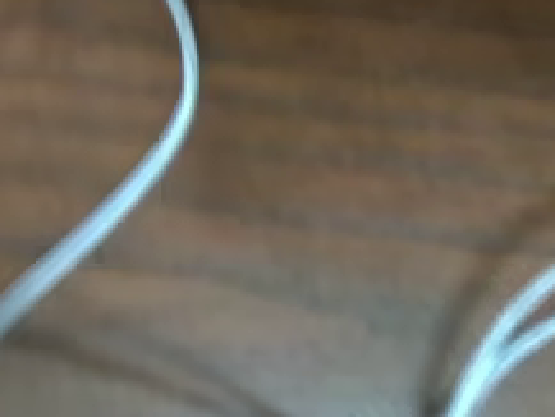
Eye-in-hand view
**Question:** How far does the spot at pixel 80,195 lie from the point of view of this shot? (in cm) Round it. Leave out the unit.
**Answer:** 19

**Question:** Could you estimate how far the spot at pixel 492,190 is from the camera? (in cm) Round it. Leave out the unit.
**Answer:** 18

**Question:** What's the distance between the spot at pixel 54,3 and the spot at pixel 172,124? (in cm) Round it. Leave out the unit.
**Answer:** 3

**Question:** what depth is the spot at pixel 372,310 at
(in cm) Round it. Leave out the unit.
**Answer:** 19

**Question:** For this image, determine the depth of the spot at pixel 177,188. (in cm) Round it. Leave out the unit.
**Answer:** 19

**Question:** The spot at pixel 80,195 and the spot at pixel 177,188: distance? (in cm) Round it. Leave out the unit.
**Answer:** 2

